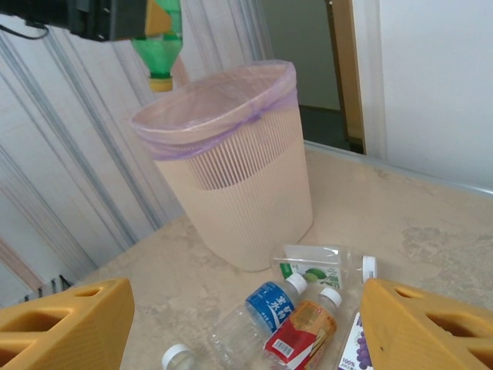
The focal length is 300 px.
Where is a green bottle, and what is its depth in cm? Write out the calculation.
Pixel: (158, 50)
Opposite edges: (133, 45), (182, 45)
Apparent size = 182 - 133 = 49 px
Real size ≈ 5.6 cm
Distance = focal length * real size / apparent size = 300 * 5.6 / 49 = 34.3 cm
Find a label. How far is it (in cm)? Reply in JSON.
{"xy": [298, 343], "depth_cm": 36.4}
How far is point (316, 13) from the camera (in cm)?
227.0
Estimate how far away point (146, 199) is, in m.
0.790
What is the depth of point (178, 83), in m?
0.749
